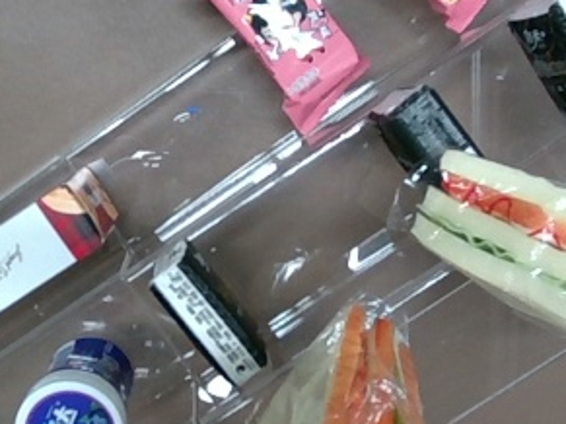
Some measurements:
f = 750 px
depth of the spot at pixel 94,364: 39.8 cm.
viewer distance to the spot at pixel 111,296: 49.1 cm.
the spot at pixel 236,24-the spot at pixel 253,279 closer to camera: The spot at pixel 236,24.
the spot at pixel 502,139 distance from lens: 52.8 cm.
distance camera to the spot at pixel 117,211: 51.3 cm.
